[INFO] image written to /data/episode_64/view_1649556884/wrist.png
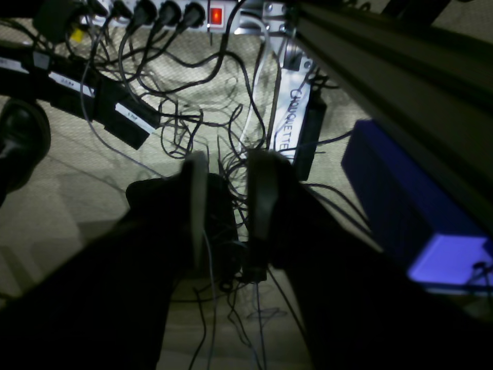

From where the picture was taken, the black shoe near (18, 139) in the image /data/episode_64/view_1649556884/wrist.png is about 62.3 cm away.
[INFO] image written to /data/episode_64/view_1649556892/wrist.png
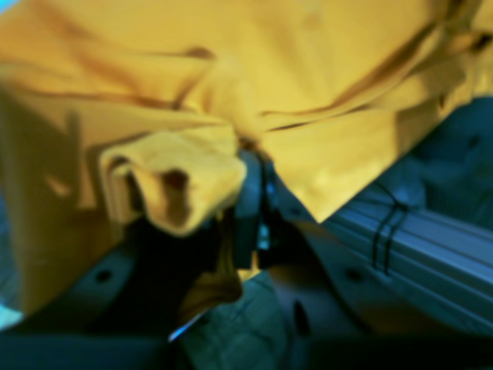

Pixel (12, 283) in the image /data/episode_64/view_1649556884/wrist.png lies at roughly 100.0 cm from the camera.
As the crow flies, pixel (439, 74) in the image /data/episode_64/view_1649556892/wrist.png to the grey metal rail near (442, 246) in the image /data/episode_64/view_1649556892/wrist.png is 15.8 cm.
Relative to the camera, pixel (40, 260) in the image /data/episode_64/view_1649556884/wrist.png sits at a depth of 92.7 cm.
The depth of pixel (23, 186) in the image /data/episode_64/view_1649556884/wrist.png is 70.5 cm.
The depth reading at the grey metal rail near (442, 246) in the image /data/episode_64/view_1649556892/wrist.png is 25.9 cm.
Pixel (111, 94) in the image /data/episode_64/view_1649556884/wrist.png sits 59.1 cm from the camera.
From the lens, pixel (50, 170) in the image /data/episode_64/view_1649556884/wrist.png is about 72.6 cm away.
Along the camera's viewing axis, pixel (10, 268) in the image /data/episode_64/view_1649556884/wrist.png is 95.0 cm out.
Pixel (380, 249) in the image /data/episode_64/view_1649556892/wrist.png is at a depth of 29.2 cm.
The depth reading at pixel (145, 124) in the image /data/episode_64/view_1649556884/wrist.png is 63.1 cm.
